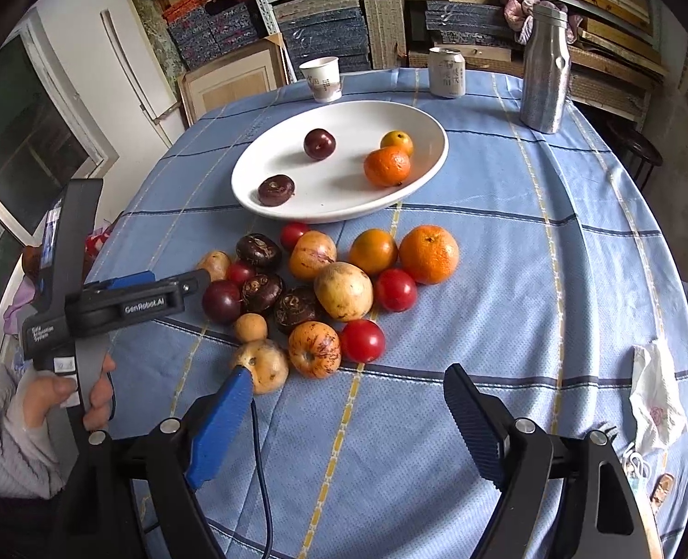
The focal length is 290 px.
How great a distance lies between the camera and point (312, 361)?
0.612 feet

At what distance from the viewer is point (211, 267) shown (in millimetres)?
247

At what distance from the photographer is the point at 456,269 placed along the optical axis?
0.228 m

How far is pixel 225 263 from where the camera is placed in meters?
0.253

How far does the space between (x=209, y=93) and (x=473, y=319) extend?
5.274ft

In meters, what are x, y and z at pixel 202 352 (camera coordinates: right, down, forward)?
(-0.132, 0.067, 0.237)

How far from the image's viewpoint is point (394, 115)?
13.56 inches

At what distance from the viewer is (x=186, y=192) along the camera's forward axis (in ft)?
1.313

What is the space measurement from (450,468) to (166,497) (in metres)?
0.170

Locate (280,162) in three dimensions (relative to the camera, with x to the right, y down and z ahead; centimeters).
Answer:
(-8.5, -15.8, 35.6)

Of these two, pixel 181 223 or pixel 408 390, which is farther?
pixel 181 223

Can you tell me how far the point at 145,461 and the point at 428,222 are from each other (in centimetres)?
27.0

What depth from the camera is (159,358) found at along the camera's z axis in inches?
9.61

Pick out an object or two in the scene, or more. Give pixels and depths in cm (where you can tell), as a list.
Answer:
- tan fruit (261, 363): 19.0 cm
- grey sleeve (18, 420)
- red tomato (363, 341): 18.8 cm
- white plate (348, 125): 37.2 cm
- paper cup (322, 79): 42.8 cm
- crumpled white bag (655, 398)

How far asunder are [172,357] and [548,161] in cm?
49.0

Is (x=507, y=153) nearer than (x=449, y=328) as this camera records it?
No

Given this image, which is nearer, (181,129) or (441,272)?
(441,272)

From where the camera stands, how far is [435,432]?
0.539 feet
